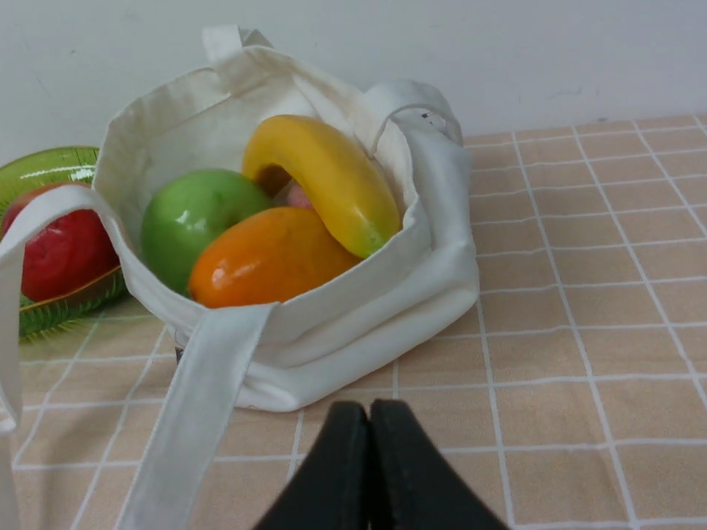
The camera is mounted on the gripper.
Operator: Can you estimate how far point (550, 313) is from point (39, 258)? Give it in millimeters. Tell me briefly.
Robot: 285 mm
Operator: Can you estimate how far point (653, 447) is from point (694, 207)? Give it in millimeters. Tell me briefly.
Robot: 379 mm
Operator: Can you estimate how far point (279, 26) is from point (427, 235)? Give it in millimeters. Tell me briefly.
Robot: 275 mm
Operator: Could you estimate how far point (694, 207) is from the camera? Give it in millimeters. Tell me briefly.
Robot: Roughly 433 mm.
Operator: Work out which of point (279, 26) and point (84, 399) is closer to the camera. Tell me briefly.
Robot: Looks like point (84, 399).
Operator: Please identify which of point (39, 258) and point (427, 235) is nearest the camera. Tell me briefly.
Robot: I'd say point (427, 235).
